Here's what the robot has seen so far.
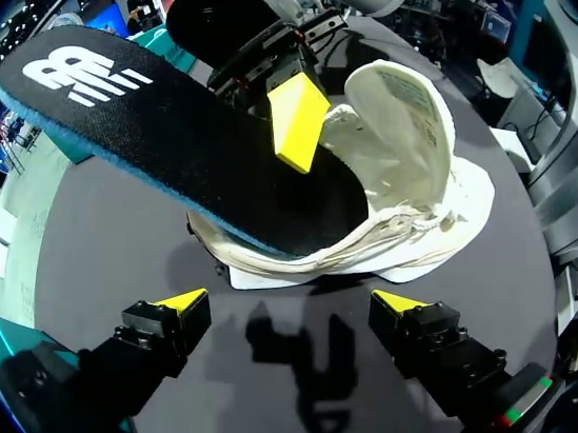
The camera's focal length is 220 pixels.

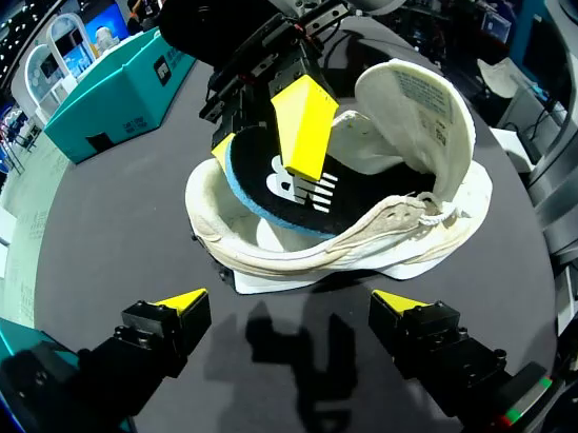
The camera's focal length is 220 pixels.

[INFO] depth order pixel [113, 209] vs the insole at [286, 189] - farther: pixel [113, 209]
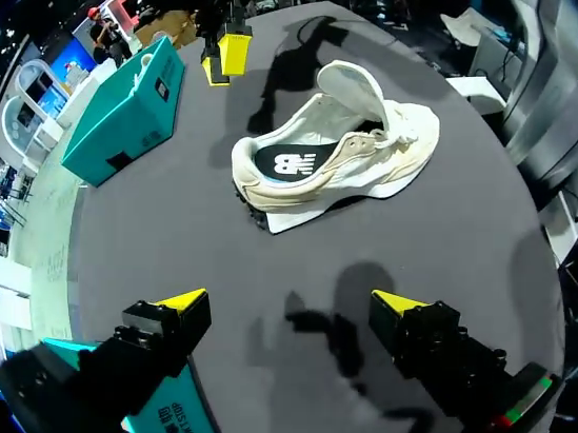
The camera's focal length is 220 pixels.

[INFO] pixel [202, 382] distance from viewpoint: 232 millimeters
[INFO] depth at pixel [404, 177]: 249 millimeters
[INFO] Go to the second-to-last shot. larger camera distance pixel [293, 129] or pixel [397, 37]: pixel [397, 37]
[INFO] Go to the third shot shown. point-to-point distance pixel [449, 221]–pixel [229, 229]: 305 millimeters
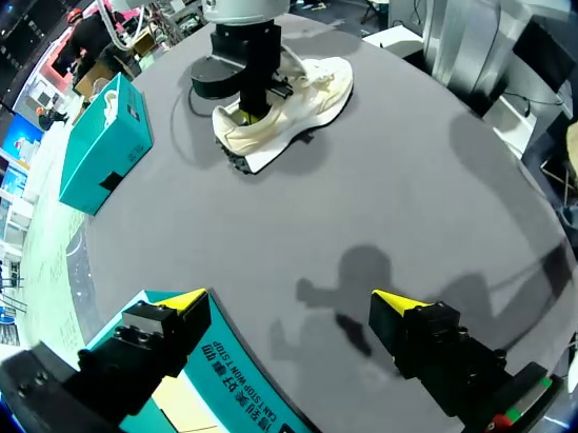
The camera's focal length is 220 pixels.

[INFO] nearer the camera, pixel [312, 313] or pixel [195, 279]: pixel [312, 313]
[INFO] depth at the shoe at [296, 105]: 308 millimeters
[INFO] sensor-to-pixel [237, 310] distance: 314 millimeters
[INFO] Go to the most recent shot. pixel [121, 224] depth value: 430 millimeters
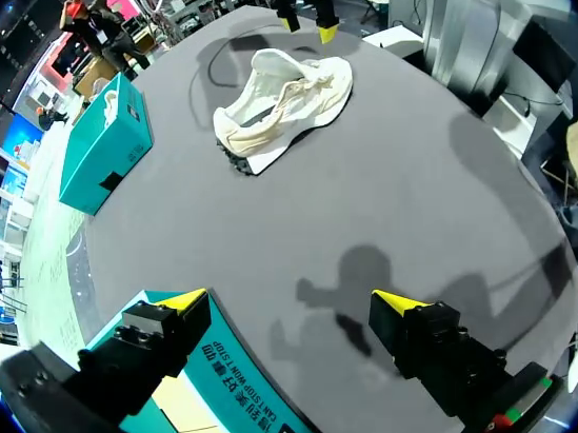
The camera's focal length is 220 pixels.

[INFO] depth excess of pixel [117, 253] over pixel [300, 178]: 59 millimeters
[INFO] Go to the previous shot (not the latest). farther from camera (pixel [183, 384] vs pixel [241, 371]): pixel [241, 371]
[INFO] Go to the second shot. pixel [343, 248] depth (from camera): 119 millimeters
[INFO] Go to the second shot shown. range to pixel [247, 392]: 156 millimeters
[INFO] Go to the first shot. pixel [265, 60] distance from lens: 116 millimeters
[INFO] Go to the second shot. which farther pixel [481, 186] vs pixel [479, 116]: pixel [479, 116]
